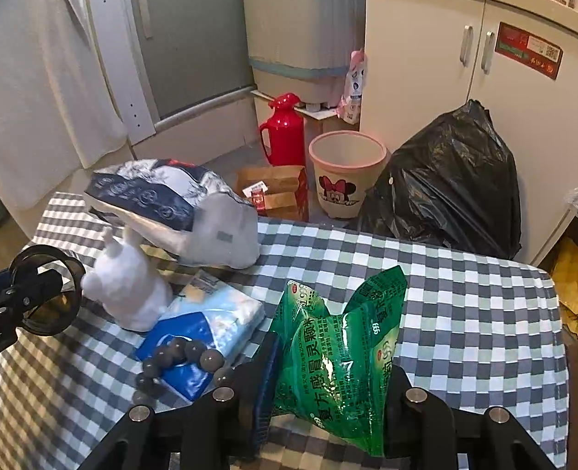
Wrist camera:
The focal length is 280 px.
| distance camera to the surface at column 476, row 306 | 153 millimeters |
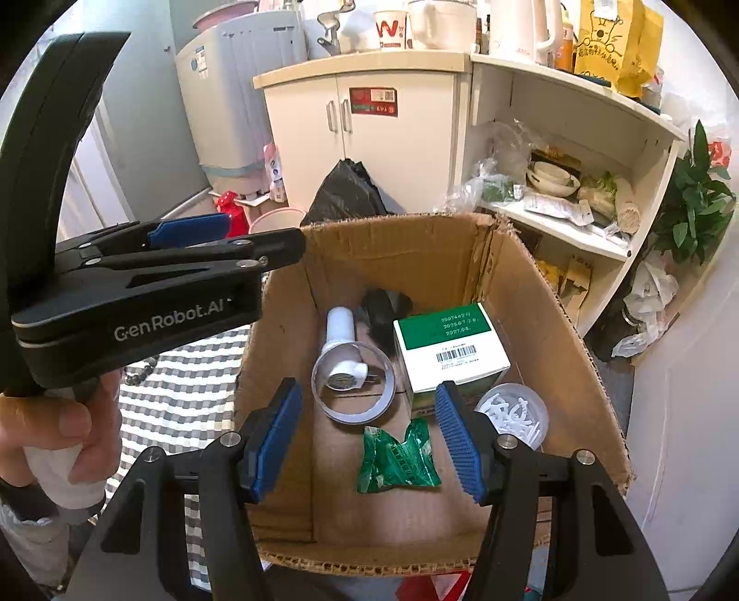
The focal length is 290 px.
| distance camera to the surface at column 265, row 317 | 209 millimeters |
